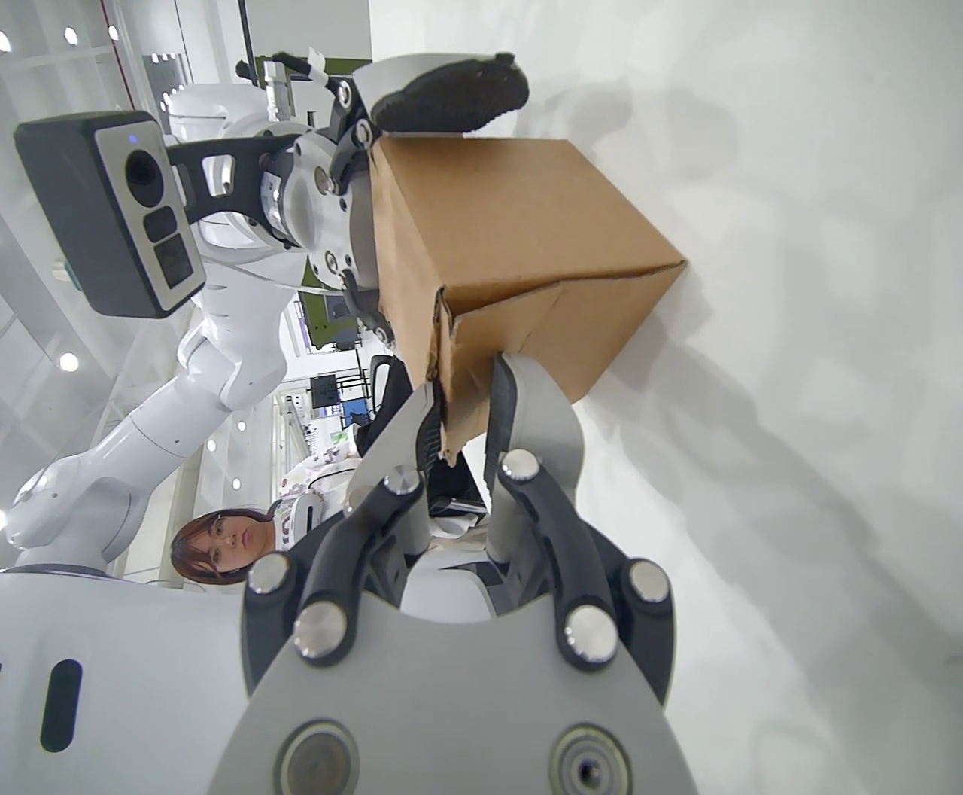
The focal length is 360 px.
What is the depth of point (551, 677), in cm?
5.3
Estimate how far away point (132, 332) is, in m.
5.103
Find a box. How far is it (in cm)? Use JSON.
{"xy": [506, 244], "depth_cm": 9.7}
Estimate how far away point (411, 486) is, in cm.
8.3
